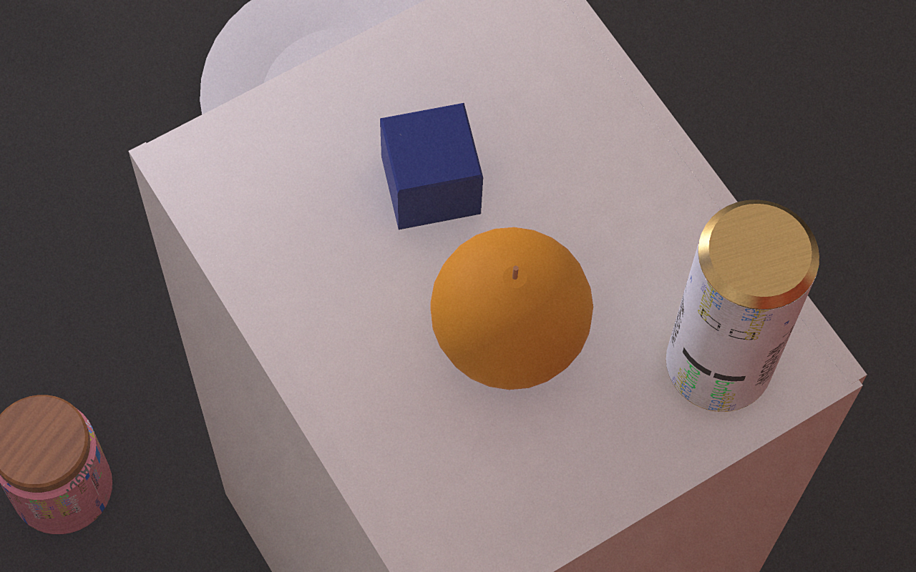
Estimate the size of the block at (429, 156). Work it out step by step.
Physical size ≈ 5.8 cm
Opposite edges: (421, 111), (442, 221)
Size in the image = sqrt((442 - 421)^2 + (221 - 111)^2) = 112 px
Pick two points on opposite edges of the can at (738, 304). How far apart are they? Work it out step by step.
Physical size ≈ 5.1 cm
Opposite edges: (685, 289), (795, 322)
Size in the image = sqrt((795 - 685)^2 + (322 - 289)^2) = 115 px
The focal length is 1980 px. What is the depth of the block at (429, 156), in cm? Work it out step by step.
Depth = focal length * physical size / size in the image = 1980 * 5.8 / 112 = 102.5 cm
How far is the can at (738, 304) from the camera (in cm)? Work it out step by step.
Depth = focal length * physical size / size in the image = 1980 * 5.1 / 115 = 87.8 cm
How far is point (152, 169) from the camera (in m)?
1.026
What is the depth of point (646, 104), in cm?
104.7
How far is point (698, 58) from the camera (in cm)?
171.4
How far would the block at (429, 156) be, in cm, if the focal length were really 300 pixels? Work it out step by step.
Depth = focal length * physical size / size in the image = 300 * 5.8 / 112 = 15.5 cm
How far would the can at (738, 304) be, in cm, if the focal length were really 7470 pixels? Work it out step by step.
Depth = focal length * physical size / size in the image = 7470 * 5.1 / 115 = 331.3 cm
